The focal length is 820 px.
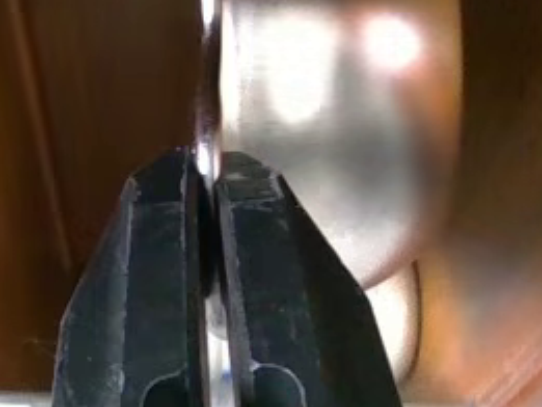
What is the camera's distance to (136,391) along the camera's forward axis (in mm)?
72

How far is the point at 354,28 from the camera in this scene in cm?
13.4

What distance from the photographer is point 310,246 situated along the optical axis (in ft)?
0.29

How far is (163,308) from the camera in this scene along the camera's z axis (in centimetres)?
8.0

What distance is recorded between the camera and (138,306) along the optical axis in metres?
0.08

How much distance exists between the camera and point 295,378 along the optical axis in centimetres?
7.4

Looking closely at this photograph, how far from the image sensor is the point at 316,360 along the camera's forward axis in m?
0.07

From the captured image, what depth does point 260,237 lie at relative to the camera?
0.09 m
